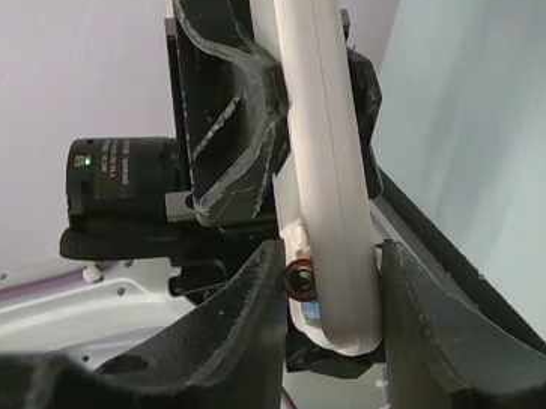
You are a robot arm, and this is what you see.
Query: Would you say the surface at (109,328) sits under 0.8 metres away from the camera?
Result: Yes
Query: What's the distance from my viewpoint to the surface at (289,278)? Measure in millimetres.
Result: 141 millimetres
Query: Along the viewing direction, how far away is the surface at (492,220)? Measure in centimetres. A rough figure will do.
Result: 47 centimetres
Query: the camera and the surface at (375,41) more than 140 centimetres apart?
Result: No
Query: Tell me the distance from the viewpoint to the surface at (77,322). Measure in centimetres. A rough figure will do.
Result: 38 centimetres
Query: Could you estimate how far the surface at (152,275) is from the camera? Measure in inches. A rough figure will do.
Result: 14 inches
